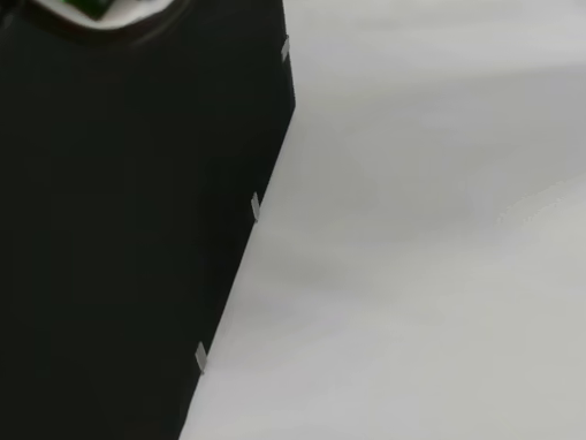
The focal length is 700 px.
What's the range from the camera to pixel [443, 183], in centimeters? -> I'd estimate 99.8 centimeters.
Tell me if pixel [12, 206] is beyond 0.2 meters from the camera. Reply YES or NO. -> YES
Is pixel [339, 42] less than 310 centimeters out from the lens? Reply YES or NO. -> YES
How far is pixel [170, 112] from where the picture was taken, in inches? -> Close to 27.4 inches.
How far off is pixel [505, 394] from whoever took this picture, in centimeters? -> Somewhere near 77.4 centimeters.
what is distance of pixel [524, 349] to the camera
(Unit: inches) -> Looks like 31.8 inches.
